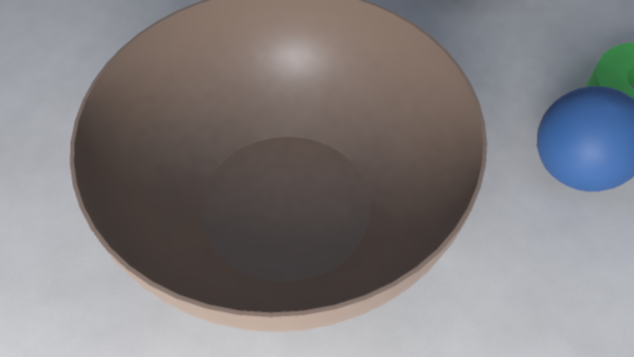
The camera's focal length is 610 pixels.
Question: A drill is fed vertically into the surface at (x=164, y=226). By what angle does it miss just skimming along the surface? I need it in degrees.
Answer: 48 deg

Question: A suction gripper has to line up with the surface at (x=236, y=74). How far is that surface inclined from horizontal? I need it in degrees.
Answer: 51 deg

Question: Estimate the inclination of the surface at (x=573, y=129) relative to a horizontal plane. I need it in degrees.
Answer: 49 deg

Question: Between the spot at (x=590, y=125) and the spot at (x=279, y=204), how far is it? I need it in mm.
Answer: 166 mm

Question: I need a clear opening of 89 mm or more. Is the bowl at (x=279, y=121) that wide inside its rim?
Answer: yes

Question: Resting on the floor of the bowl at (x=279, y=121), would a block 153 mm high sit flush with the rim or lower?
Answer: no

